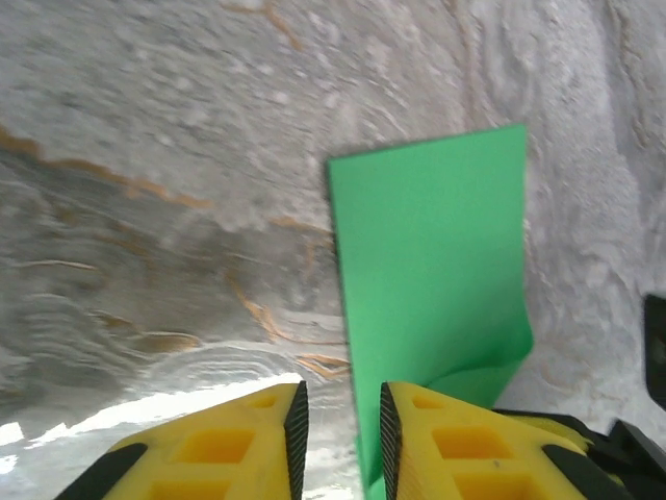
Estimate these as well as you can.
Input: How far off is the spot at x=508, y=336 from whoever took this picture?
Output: About 7.4in.
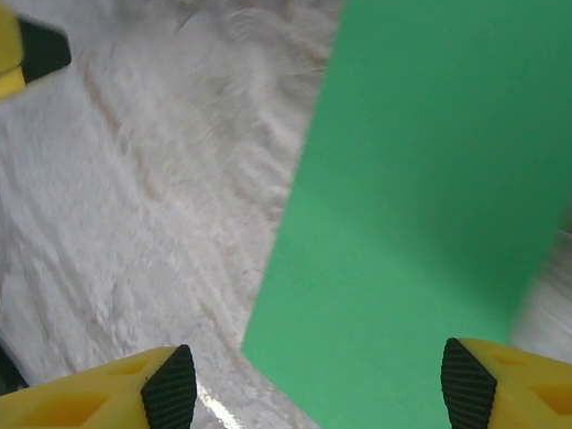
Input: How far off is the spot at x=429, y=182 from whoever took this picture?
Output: About 5.8in.
